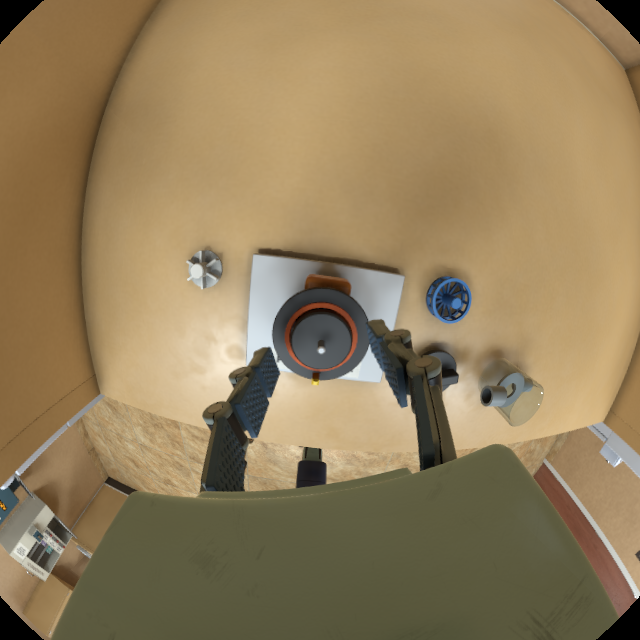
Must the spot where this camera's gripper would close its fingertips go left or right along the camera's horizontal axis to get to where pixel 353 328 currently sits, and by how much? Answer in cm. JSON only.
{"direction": "right", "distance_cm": 2.6}

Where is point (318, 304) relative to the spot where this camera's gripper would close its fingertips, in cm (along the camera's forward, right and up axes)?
(3.3, -0.2, 3.9)

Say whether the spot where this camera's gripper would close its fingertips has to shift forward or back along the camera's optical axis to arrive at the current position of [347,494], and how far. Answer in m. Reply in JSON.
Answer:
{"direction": "back", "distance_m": 0.129}

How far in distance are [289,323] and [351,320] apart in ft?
0.165

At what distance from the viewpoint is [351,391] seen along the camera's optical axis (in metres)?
0.288

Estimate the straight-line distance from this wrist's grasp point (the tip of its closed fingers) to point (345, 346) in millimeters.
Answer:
40

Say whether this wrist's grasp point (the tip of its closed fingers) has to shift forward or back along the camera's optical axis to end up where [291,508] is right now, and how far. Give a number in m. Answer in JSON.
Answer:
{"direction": "back", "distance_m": 0.131}

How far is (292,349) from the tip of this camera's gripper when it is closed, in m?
0.043

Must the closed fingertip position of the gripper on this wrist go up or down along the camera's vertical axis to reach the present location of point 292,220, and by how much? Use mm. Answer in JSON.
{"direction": "up", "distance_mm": 124}

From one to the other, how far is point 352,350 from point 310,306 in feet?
0.169

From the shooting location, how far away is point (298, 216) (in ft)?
0.766

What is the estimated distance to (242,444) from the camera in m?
0.116

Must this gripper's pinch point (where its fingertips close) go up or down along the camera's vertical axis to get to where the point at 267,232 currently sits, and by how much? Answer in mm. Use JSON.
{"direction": "up", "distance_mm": 114}

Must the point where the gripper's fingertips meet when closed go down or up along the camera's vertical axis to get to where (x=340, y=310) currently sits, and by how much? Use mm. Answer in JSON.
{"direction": "up", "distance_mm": 35}

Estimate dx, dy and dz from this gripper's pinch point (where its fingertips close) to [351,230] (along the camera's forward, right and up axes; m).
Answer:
(0.069, 0.030, 0.115)

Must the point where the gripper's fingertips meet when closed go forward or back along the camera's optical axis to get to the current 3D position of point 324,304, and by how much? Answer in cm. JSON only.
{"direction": "forward", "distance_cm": 3.3}

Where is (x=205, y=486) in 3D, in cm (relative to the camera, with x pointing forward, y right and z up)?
(6.6, -3.8, -5.5)

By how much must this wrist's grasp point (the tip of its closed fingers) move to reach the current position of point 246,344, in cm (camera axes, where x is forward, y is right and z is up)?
(9.1, -7.8, 0.1)

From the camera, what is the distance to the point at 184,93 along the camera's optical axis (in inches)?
7.28
